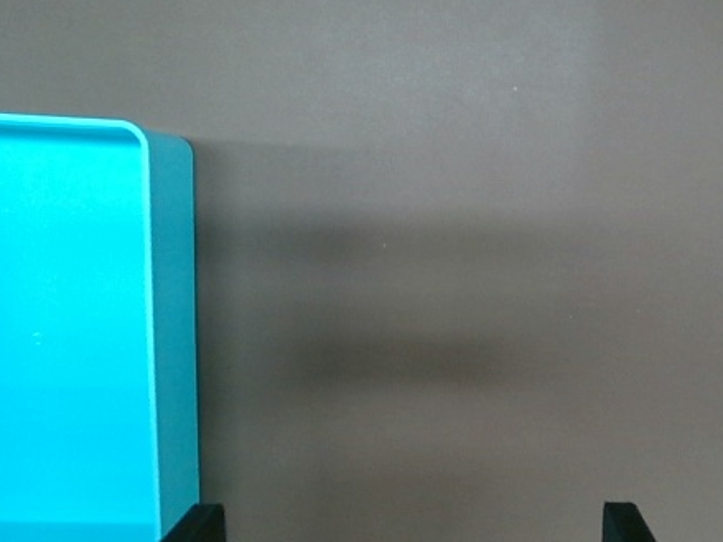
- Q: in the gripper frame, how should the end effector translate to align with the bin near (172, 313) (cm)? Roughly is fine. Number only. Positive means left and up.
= (+17, +1)
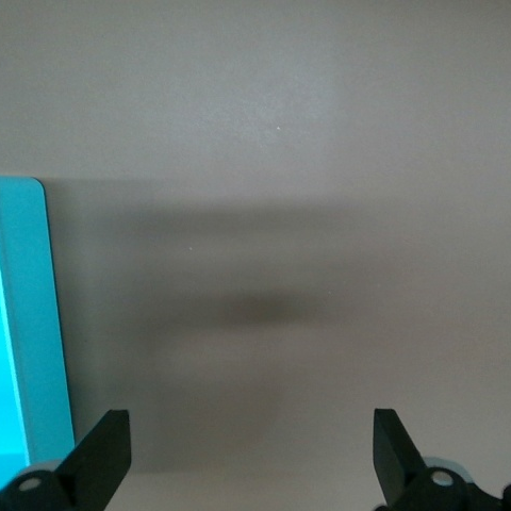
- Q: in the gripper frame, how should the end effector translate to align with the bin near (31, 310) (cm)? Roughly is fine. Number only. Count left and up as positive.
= (+21, +0)
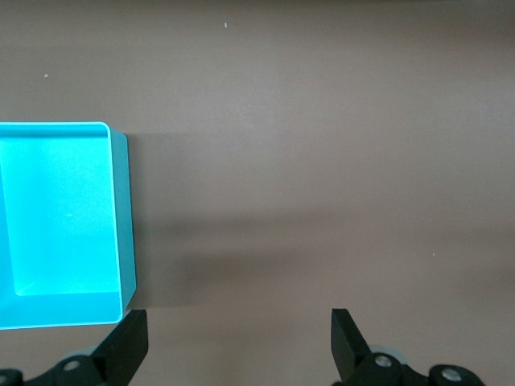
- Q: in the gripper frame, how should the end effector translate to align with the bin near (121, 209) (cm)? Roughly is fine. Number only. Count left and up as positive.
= (+22, +1)
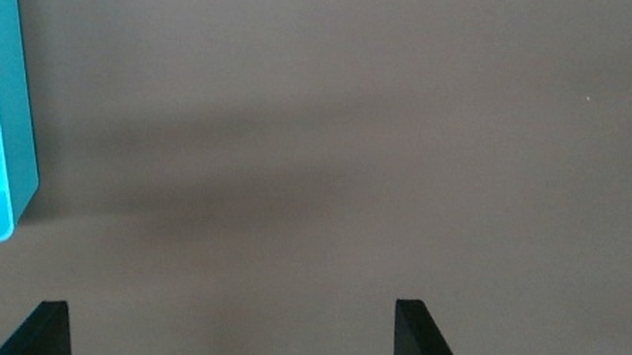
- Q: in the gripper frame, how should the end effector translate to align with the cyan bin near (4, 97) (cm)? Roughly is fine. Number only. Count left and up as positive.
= (+22, +4)
